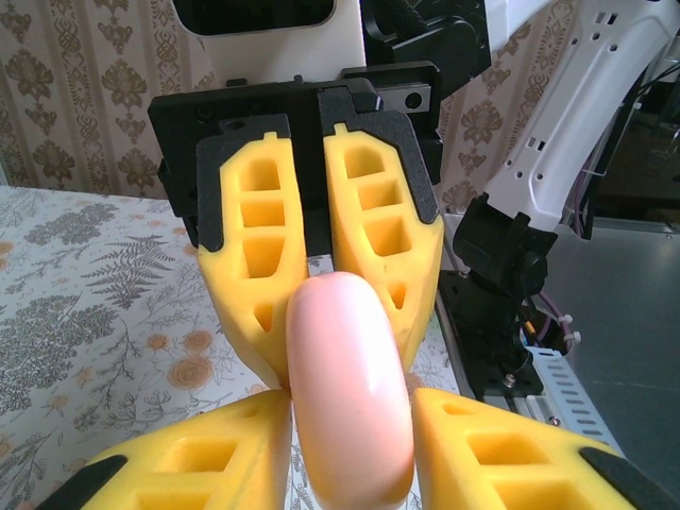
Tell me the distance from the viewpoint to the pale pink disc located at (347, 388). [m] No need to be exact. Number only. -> 0.07
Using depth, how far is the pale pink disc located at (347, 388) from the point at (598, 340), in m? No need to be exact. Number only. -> 0.52
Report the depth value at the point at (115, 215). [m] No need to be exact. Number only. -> 0.61
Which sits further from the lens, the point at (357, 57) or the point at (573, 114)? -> point at (573, 114)
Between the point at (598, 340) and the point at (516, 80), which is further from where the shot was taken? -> point at (516, 80)
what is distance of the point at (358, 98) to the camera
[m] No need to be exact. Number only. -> 0.13
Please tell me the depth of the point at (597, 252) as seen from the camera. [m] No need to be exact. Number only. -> 0.67
